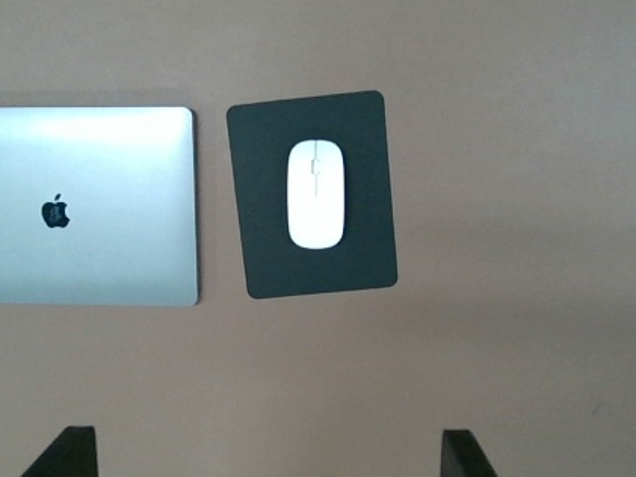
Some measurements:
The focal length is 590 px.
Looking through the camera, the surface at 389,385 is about 0.655 metres away.
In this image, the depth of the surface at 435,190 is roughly 0.620 metres.
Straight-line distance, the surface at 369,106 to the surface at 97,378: 0.425 metres.
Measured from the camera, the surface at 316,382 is 0.655 metres away.
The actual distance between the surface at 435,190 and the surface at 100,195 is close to 0.354 metres.
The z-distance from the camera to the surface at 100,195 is 0.612 metres.
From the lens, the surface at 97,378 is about 0.655 metres away.
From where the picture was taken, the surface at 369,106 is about 0.606 metres away.
